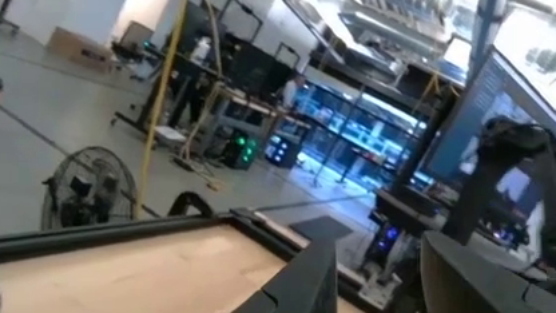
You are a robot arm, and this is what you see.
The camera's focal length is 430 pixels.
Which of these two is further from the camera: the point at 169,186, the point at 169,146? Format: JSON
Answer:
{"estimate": "point at 169,146"}
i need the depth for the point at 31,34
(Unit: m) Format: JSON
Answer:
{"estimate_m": 5.28}
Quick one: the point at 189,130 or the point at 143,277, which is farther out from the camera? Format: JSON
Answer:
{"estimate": "point at 189,130"}
